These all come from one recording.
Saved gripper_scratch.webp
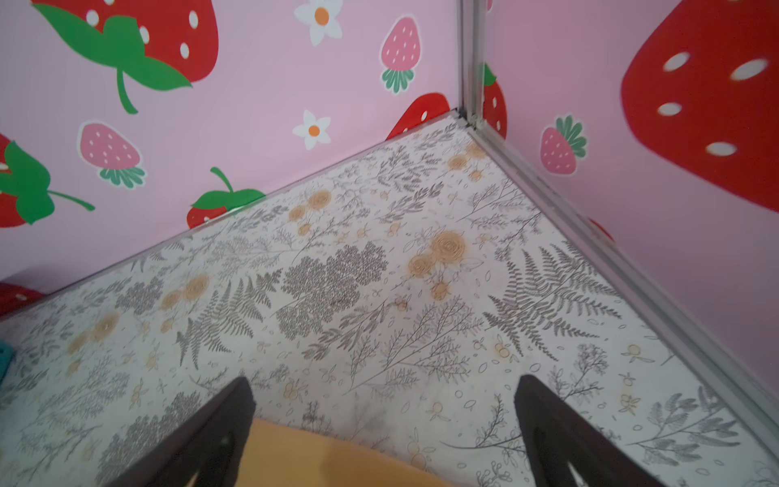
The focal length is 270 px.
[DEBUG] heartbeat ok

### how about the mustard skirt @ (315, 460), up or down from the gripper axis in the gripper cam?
down

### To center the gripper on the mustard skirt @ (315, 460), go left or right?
left

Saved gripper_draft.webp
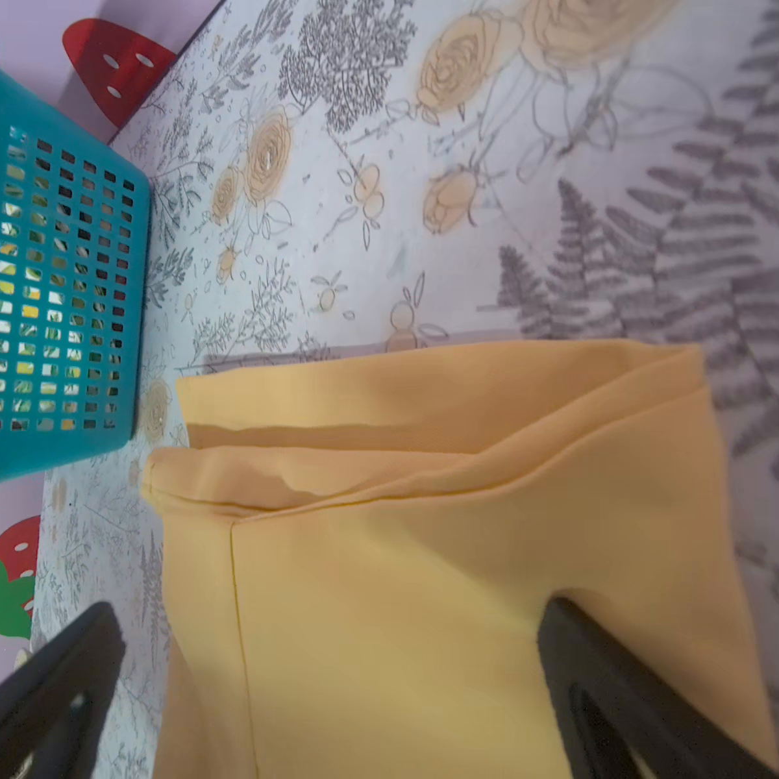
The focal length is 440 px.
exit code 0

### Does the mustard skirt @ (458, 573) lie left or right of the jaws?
right

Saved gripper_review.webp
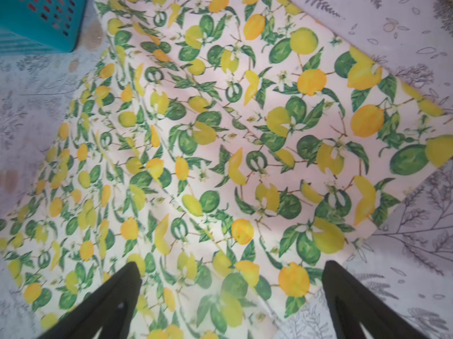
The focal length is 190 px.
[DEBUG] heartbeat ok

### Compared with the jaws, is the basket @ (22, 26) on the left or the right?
left

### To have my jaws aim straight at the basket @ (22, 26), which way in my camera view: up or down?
up

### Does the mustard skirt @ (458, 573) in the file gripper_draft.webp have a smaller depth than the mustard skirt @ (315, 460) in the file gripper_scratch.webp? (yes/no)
yes

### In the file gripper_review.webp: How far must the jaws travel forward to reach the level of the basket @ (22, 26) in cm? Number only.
21.7

